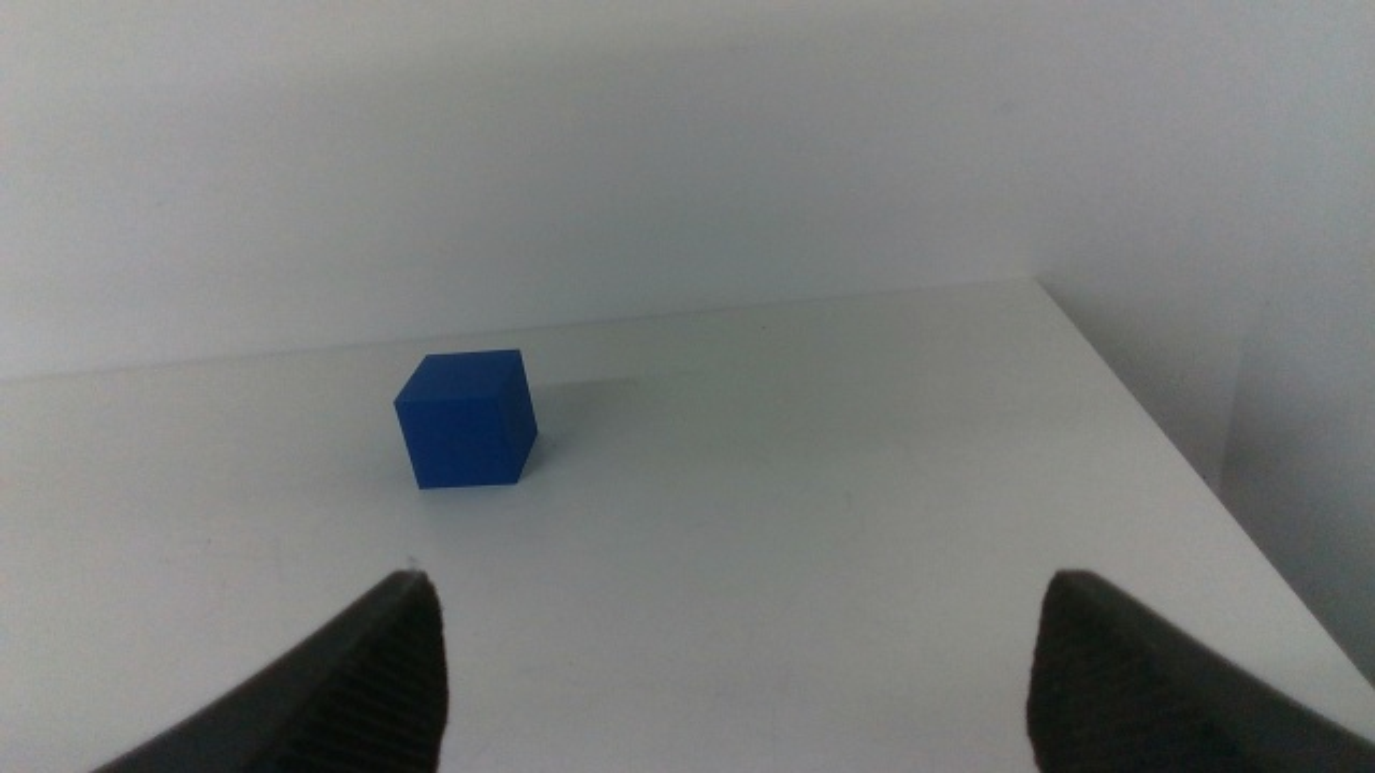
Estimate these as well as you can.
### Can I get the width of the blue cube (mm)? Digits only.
70

